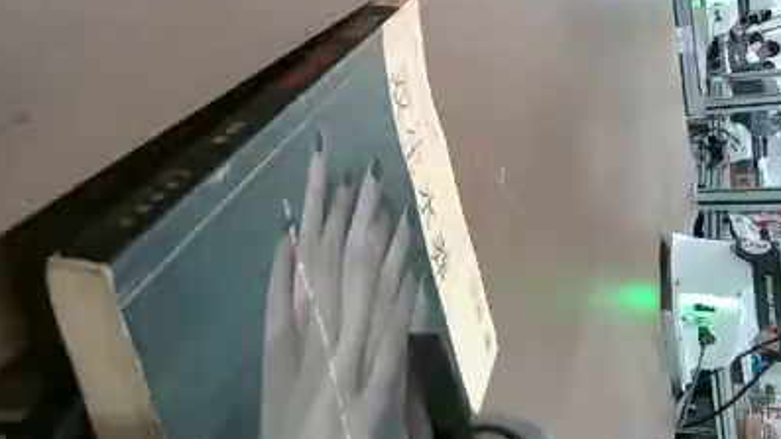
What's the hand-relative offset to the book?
Right: 0.000 meters, up: 0.005 meters and forward: 0.014 meters.
